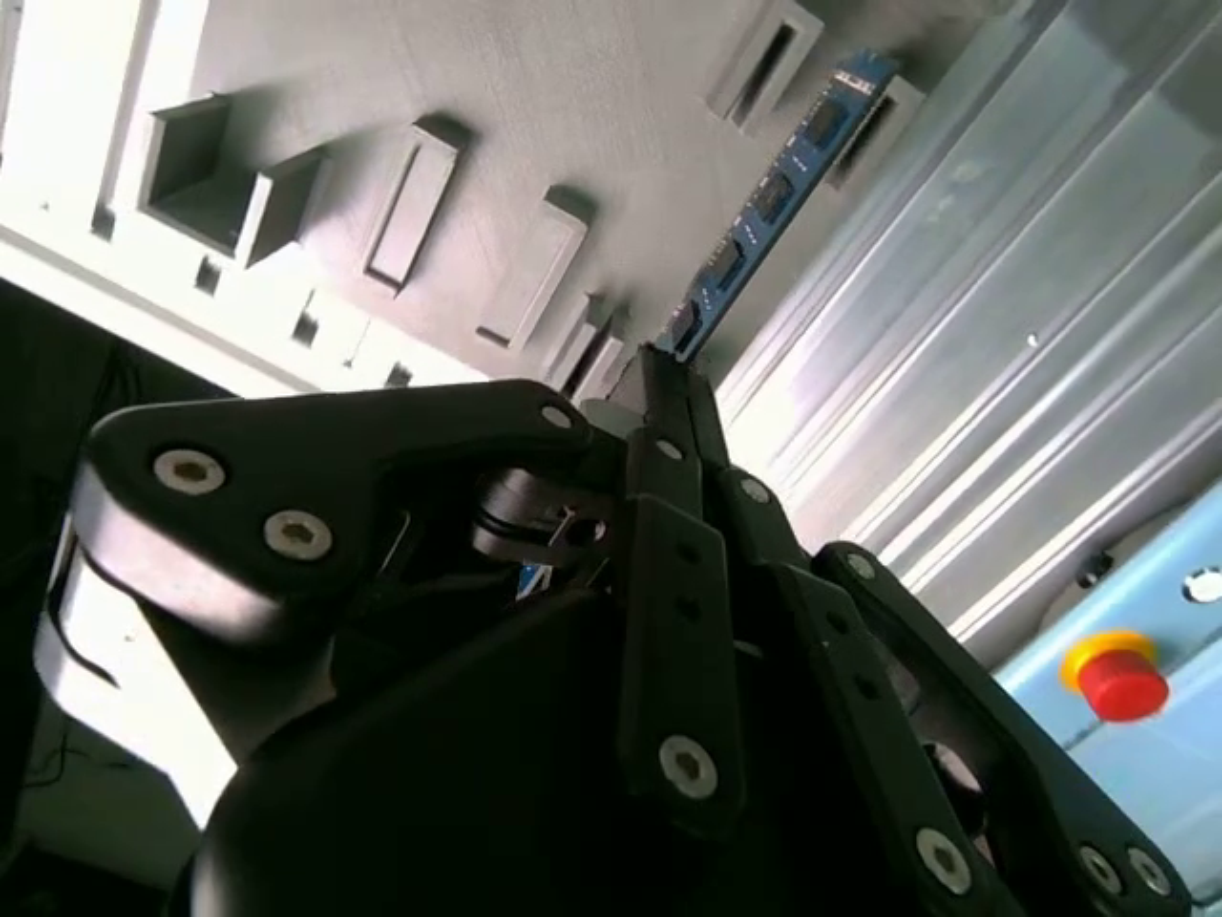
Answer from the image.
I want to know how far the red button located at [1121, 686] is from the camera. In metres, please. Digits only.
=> 0.291
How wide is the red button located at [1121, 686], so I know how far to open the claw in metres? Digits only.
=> 0.028
